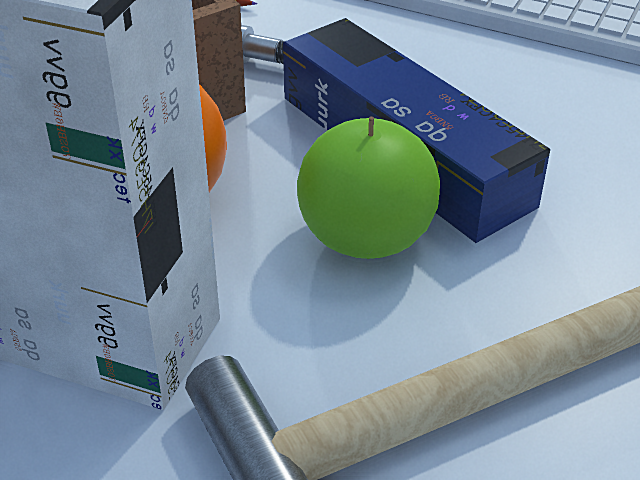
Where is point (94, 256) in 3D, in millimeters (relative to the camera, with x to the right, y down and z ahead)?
(-90, 7, 402)

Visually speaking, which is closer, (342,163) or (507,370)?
(507,370)

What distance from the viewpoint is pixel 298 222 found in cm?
55.4

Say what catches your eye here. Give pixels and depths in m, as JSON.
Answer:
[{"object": "box", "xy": [445, 119], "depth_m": 0.554}]

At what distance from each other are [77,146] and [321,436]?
153mm

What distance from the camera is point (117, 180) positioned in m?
0.369

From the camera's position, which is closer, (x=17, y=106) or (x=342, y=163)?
(x=17, y=106)

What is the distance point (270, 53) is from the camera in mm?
657

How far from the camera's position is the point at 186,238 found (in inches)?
17.03

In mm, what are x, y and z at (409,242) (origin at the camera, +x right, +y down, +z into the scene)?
(45, 1, 509)

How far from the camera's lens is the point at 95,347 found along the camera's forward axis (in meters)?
0.442

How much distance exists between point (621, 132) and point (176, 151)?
12.84 inches

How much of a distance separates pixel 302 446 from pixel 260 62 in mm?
335

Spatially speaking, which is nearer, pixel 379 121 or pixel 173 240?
pixel 173 240

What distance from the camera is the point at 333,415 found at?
16.64 inches

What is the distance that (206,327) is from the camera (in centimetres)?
48.2

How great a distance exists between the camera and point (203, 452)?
43.9 cm

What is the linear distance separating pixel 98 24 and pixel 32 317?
16.8 centimetres
